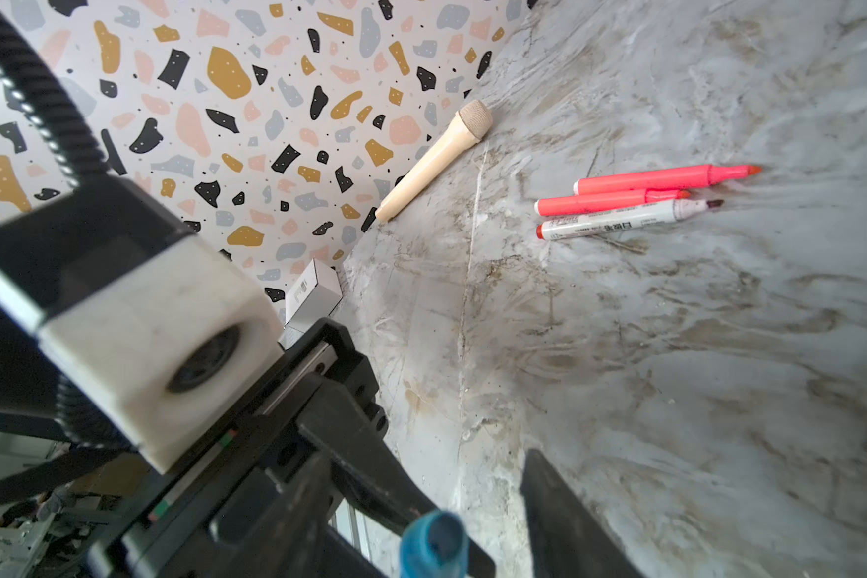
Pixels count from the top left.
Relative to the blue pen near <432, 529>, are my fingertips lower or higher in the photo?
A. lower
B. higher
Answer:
B
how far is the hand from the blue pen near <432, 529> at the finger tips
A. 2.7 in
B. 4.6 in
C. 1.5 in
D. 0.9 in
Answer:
D
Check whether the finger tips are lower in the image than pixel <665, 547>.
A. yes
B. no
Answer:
B
